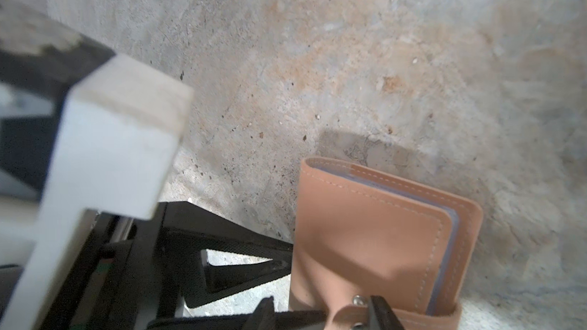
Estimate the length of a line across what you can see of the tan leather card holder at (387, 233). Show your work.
Physical size ≈ 7.9 cm
Edges: (293, 256), (458, 293)
Size in pixels = √((458 − 293)² + (293 − 256)²) = 169 px
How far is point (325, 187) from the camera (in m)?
0.115
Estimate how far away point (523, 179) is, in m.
0.088
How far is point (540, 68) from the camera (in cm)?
8.1
